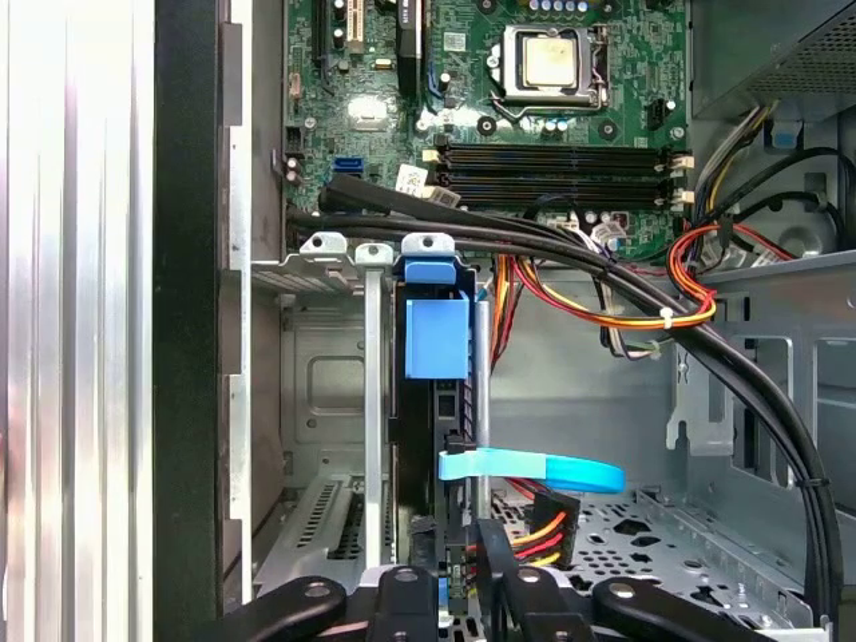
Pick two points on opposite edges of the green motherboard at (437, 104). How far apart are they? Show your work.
Physical size ~ 24.6 cm
Endpoints: (285, 104), (685, 104)
Size in the image = 685 - 285 = 400 px
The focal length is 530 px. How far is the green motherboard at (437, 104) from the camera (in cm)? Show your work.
Distance from the camera = focal length * physical size / size in the image = 530 * 24.6 / 400 = 32.6 cm
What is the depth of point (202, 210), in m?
0.155
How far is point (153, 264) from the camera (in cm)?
15.4
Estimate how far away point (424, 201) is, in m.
0.246
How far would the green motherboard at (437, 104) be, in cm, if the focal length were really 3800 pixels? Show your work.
Distance from the camera = focal length * physical size / size in the image = 3800 * 24.6 / 400 = 233.7 cm
